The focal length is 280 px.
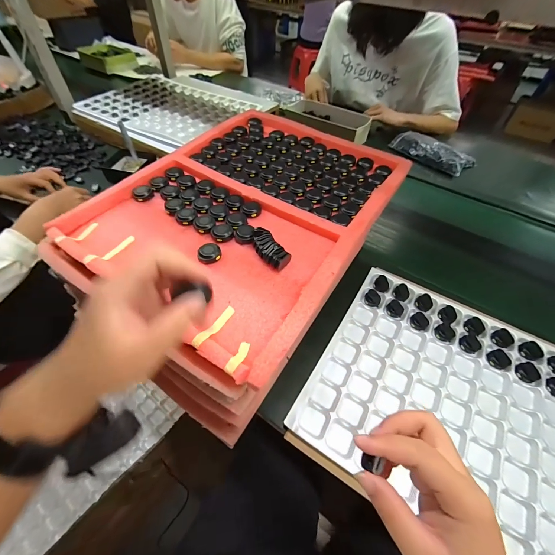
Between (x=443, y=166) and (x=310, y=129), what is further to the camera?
(x=443, y=166)

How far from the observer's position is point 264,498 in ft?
1.573

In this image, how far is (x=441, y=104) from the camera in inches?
40.45

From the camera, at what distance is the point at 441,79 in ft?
3.225

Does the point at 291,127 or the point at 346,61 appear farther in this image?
the point at 346,61

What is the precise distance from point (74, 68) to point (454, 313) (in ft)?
6.716

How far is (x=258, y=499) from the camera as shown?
1.566ft

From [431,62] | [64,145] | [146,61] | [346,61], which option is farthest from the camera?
[146,61]

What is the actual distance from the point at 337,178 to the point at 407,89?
2.927ft

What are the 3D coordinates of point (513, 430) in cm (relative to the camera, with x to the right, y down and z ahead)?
(34.5, 22.5, 40.5)

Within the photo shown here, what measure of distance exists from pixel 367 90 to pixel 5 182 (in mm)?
1227

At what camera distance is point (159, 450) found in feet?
2.033

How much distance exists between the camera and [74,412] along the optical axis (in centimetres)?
21.4

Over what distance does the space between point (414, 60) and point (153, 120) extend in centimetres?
92.7

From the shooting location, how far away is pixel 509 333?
490 millimetres

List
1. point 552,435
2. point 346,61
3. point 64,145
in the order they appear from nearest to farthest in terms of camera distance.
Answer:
point 552,435
point 64,145
point 346,61

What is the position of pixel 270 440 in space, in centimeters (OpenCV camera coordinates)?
(-1.4, 30.7, 52.0)

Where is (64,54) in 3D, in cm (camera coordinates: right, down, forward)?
(-108.5, -113.6, 140.6)

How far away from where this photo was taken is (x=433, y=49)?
94.0 cm

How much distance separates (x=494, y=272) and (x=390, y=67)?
2.729 feet

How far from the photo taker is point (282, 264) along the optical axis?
35.4cm

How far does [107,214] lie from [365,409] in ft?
1.613

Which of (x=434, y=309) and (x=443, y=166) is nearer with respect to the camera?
(x=434, y=309)
